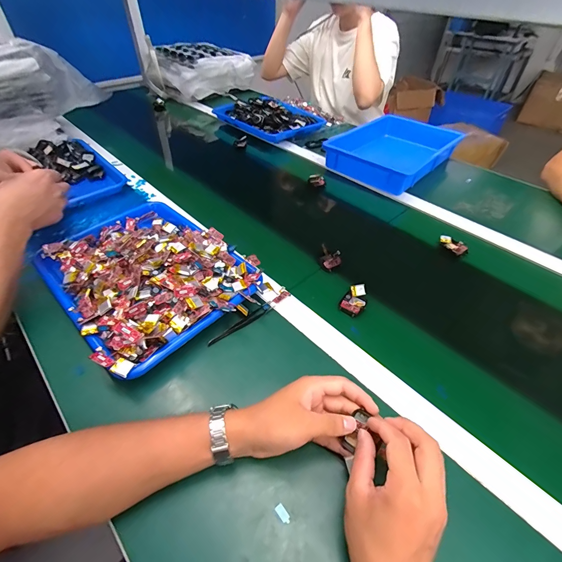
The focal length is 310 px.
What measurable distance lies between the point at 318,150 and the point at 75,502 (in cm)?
90.3

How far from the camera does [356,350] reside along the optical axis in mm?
480

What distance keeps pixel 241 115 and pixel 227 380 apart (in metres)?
0.86

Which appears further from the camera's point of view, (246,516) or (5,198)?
(5,198)

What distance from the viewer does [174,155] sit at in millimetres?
1485

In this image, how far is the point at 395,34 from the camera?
961 millimetres

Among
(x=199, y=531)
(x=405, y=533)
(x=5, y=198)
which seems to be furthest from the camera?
(x=5, y=198)

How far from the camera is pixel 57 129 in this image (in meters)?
0.83

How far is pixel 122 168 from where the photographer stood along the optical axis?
2.687 feet

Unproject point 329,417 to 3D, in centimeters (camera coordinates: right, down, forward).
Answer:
(4.9, 13.9, 31.5)

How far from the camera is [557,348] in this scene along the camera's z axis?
0.96 metres

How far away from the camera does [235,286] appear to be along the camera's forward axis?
1.535ft

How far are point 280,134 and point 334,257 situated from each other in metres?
0.52

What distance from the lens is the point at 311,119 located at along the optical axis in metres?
0.95

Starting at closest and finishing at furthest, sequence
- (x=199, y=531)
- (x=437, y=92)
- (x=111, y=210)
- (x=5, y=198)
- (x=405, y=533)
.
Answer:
(x=405, y=533) < (x=199, y=531) < (x=5, y=198) < (x=111, y=210) < (x=437, y=92)

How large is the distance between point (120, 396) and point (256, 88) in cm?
123.7

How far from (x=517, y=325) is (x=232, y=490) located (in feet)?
3.74

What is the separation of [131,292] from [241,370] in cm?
18.4

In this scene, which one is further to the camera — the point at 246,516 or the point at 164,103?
the point at 164,103

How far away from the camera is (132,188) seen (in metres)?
0.73

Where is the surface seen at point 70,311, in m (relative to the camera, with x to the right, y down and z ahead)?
(-0.294, 0.043, 0.434)

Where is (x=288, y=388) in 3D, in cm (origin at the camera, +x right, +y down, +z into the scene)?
(0.8, 11.3, 32.5)

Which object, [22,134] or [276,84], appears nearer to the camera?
[22,134]
